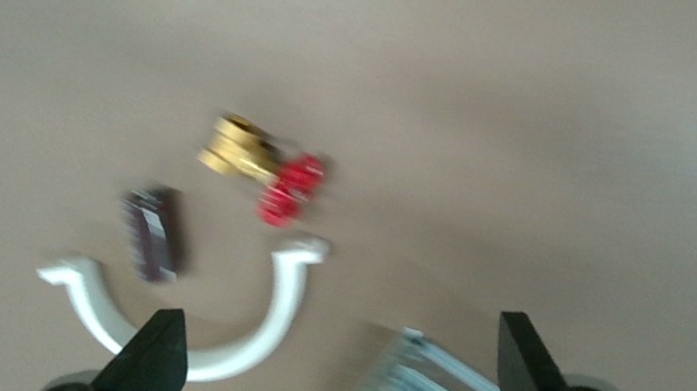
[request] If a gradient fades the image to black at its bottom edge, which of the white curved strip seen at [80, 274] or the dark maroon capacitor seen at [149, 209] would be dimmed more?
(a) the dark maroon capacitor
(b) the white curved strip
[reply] (b)
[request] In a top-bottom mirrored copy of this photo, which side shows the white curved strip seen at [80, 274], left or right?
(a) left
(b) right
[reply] (a)
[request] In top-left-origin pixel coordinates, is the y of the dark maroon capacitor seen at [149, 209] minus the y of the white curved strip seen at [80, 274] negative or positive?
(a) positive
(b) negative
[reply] (b)
